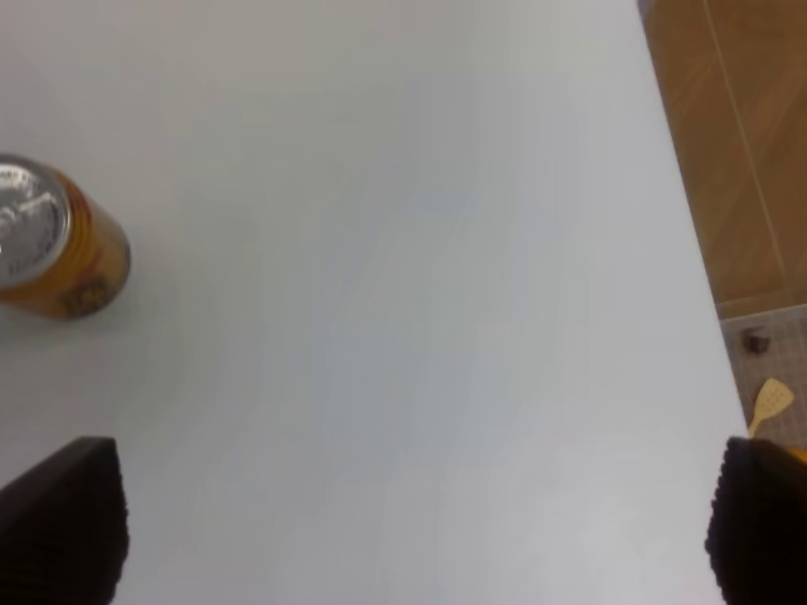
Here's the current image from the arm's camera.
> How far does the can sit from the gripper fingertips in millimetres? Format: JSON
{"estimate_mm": 266}
